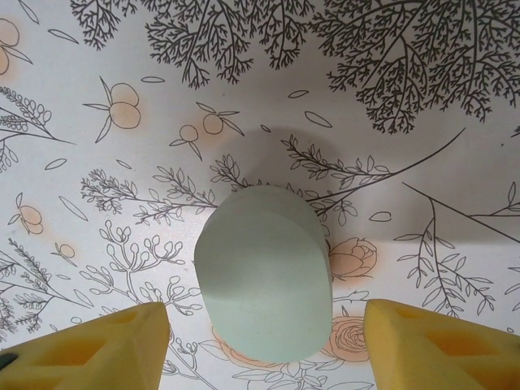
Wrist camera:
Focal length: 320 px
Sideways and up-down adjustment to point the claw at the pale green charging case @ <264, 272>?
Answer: Left: 1 mm, up: 14 mm.
